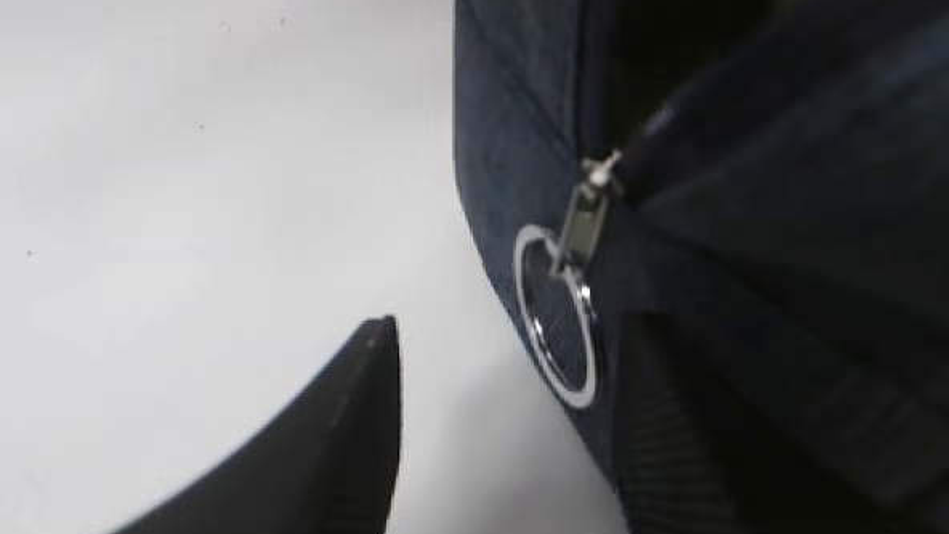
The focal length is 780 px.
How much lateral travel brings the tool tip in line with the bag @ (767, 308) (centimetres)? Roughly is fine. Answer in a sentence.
Measured left/right from the fingertips, the bag @ (767, 308) sits 3 centimetres right.
